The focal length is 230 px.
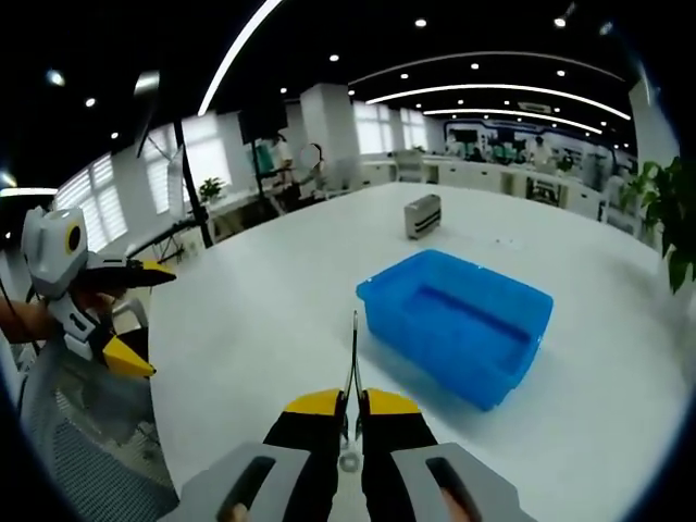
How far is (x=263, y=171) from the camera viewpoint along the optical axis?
5.272 feet

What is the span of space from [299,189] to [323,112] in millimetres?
2041

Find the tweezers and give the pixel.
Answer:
(353, 352)

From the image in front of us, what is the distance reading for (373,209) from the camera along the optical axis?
66.7 cm

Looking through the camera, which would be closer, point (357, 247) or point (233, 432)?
point (233, 432)

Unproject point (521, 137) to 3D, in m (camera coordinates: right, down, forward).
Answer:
(3.698, -3.068, 3.224)

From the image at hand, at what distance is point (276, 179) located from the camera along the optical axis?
2094 mm

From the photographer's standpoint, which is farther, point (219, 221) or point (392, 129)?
point (392, 129)

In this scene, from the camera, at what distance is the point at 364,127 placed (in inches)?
183.34

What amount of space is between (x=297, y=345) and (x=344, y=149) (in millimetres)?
4380

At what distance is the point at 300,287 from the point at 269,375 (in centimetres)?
15.8

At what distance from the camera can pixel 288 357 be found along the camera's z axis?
22.3cm

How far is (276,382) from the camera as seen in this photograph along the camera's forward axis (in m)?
0.20

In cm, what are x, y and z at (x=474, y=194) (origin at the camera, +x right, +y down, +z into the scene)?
(47.8, -32.8, 75.3)

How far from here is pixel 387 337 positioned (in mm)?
215

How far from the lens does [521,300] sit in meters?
0.18

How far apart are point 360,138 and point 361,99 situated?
1158mm

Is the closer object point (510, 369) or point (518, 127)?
point (510, 369)
